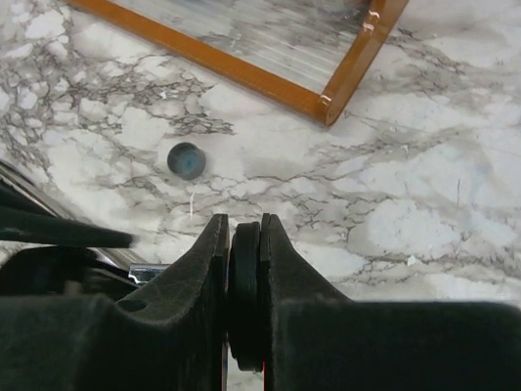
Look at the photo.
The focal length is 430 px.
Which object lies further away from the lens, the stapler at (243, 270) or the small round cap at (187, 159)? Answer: The small round cap
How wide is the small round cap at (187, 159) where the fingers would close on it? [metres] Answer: Roughly 0.04 metres
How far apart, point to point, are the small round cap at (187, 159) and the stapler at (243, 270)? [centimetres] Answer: Roughly 29 centimetres
